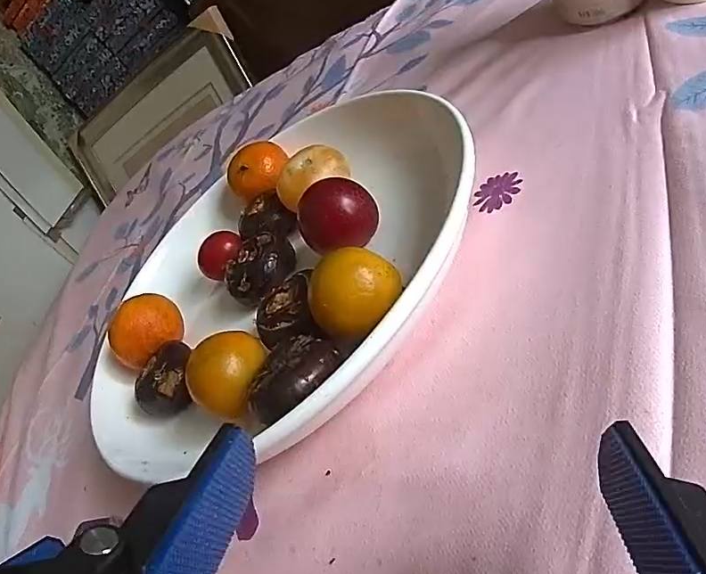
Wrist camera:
**Question:** What's the distance to the spot at 107,64 from the camera position, in millimeters?
**Answer:** 1406

**Question:** What's the distance to the spot at 674,155 from the camera position, in millimeters?
**Answer:** 191

**Question:** For this image, determine the depth of the spot at 705,12. In millimeters, please.
**Answer:** 234

**Question:** camera to the spot at 96,394 distance pls
In millimeters, please.
**Answer:** 295

**Question:** What's the camera depth reading for the spot at 336,424, in millimeters?
**Answer:** 219

**Question:** So how far away from us is the spot at 662,505 in this picture, in millimeters?
**Answer:** 75

**Question:** Where along the depth axis is the spot at 393,143, counting from the camera, in millimeters?
**Answer:** 307

